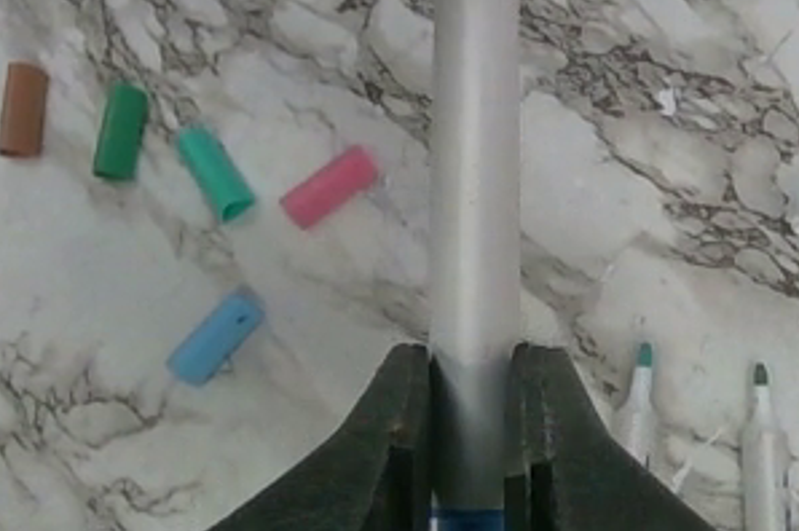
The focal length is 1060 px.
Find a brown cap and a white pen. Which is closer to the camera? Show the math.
Brown cap: pixel (25, 81), depth ≈ 34.6 cm
White pen: pixel (765, 438), depth ≈ 29.4 cm
Comparison: 29.4 < 34.6
Closer: white pen
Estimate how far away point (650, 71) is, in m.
0.33
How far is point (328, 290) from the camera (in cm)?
32.8
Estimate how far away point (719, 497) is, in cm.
30.4
